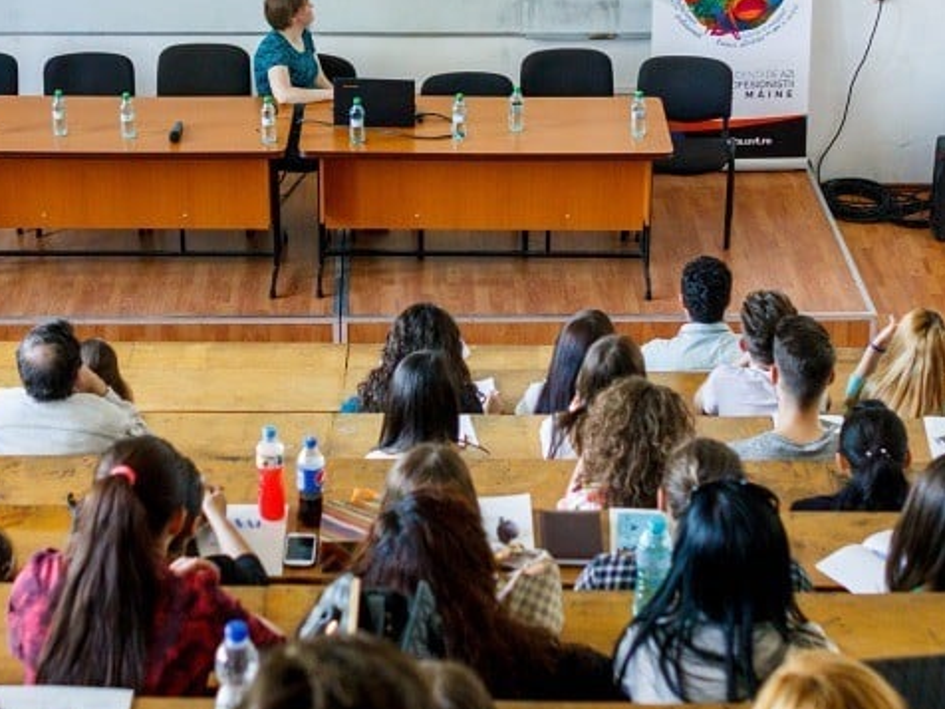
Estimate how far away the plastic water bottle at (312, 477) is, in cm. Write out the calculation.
Edge pixels: (310, 436), (310, 530)
True size ~ 24.0 cm
Size in pixels = 530 - 436 = 94 px
Focal length ~ 1740 px
Depth = focal length * true size / size in pixels = 1740 * 24.0 / 94 = 444.3 cm
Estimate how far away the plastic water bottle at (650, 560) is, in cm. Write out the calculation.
Edge pixels: (649, 518), (646, 604)
True size ~ 19.8 cm
Size in pixels = sqrt((649 - 646)**2 + (604 - 518)**2) = 86 px
Depth = focal length * true size / size in pixels = 1740 * 19.8 / 86 = 400.6 cm
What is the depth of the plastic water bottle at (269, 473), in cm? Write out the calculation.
Edge pixels: (269, 424), (272, 522)
True size ~ 24.8 cm
Size in pixels = sqrt((272 - 269)**2 + (522 - 424)**2) = 98 px
Depth = focal length * true size / size in pixels = 1740 * 24.8 / 98 = 440.3 cm
